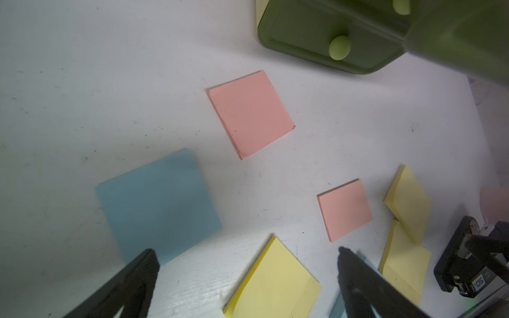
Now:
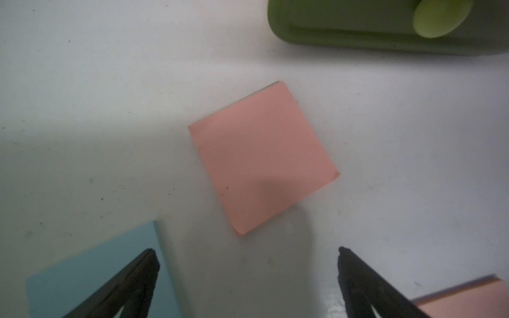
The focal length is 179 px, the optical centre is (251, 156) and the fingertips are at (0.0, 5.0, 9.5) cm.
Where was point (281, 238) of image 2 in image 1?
[266, 161]
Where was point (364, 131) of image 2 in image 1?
[306, 106]
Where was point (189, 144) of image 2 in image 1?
[207, 102]
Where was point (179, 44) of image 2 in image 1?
[193, 32]
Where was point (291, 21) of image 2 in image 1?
[271, 35]
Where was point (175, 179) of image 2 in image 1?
[199, 124]
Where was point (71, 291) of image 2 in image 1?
[133, 195]
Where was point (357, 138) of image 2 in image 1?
[303, 109]
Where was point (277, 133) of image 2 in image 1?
[262, 101]
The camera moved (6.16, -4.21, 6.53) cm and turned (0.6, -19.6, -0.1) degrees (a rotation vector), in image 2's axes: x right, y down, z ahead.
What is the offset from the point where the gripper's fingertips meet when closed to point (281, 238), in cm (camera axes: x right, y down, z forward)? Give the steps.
In image 1: (266, 161)
Lens distortion: small
With the camera's turn undone = (266, 161) rotated by (-0.6, 19.6, 0.1) degrees = (332, 164)
Shift in y = 164 - 238 = -74 px
Pixels from centre = 164 - 156 = 8 px
Depth = (focal length · move down - pixels from centre · move ahead) / shift = (179 · (-4.21) - 8 · 6.53) / (-74) = (-753.59 - 52.24) / (-74) = -805.83 / (-74) = 10.9 cm
Right of the camera ≈ 1.8 cm
Down from the camera ≈ 4.7 cm
Offset = (right, down, depth) - fingertips = (1.8, 4.7, 10.9) - (0.0, 5.0, 9.5) = (1.8, -0.3, 1.4) cm
Would the fingertips close on that exact spot? maybe
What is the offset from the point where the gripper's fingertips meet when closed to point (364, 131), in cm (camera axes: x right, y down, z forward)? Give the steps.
In image 1: (306, 106)
Lens distortion: small, but non-square pixels can throw off triangulation
Depth by eye ≈ 12.8 cm
Right of the camera = (x - centre x) · depth / focal length = (364 - 251) · 12.8 / 179 = 8.1 cm
Down from the camera = (y - centre y) · depth / focal length = (131 - 156) · 12.8 / 179 = -1.8 cm
Offset = (right, down, depth) - fingertips = (8.1, -1.8, 12.8) - (0.0, 5.0, 9.5) = (8.1, -6.8, 3.3) cm
Would the fingertips close on that exact spot? no
